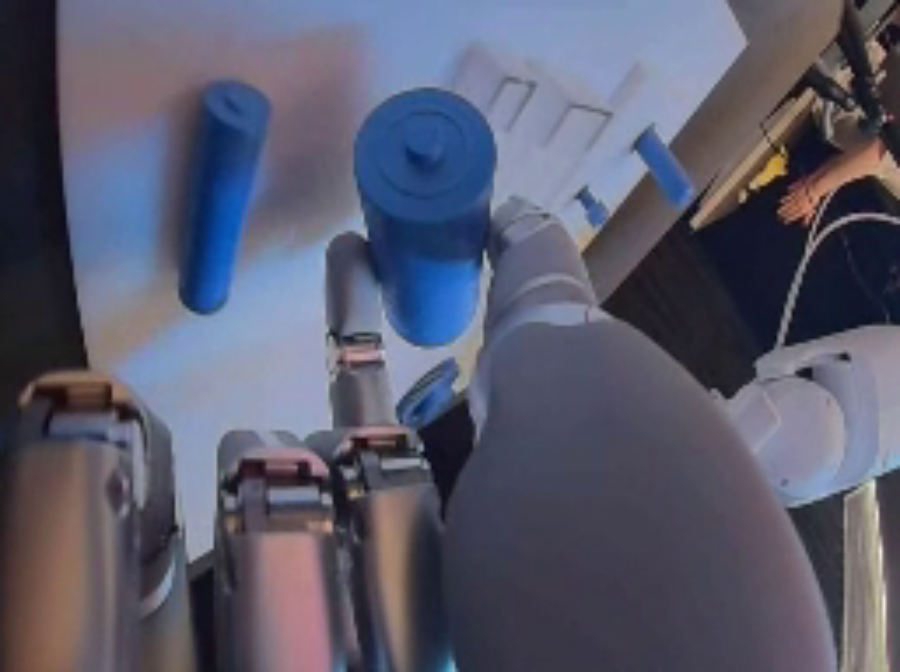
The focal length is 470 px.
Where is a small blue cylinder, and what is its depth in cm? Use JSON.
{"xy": [236, 113], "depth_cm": 8.0}
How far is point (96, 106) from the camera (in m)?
0.066
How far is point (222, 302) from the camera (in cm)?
11.2
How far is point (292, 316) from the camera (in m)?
0.172
